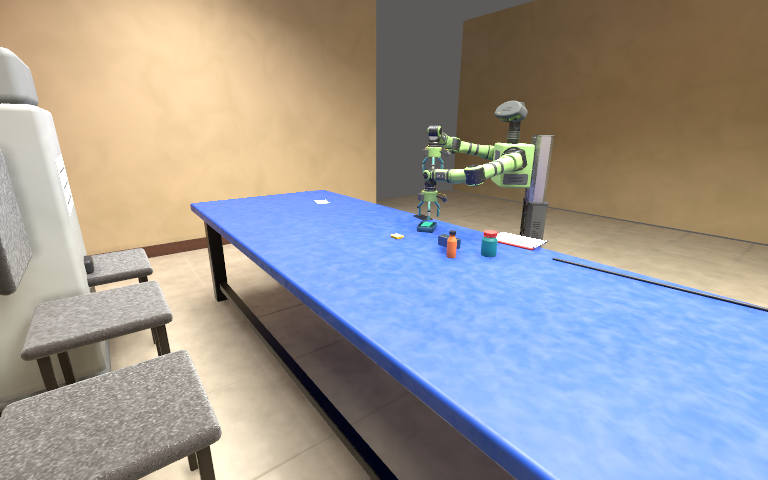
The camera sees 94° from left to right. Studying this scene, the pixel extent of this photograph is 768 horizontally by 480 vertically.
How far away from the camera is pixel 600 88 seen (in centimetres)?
532.4

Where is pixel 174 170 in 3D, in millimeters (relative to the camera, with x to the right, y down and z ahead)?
(-2111, -700, 3611)

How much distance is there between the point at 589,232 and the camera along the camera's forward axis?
15.349 feet

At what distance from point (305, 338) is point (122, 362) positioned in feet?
3.30

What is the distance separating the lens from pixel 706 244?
421.3 centimetres

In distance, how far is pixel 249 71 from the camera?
150.42 inches

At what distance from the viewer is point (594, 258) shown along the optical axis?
12.205 feet

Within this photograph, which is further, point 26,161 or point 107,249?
point 107,249

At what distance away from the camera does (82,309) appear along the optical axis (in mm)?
1565

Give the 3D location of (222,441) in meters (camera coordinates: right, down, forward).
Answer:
(-0.680, 0.848, 1.509)

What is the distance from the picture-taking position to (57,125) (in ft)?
9.88

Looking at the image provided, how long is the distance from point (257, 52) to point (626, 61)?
4.92 meters

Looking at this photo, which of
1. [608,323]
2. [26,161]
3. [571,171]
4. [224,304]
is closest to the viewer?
[608,323]

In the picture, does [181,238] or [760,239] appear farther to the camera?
[760,239]

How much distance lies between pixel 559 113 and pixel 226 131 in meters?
5.06

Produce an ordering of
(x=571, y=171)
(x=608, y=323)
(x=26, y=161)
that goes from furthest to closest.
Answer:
(x=571, y=171), (x=26, y=161), (x=608, y=323)

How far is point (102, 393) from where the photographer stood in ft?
3.51

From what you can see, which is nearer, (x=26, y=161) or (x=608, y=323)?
(x=608, y=323)

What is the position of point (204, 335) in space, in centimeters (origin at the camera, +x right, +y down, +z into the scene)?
(-114.3, 60.8, 228.2)

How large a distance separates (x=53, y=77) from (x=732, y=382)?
172.93 inches

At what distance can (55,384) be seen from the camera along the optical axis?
4.499 ft

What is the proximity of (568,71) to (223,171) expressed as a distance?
5.31 metres

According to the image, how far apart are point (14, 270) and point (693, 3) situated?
6.67 meters
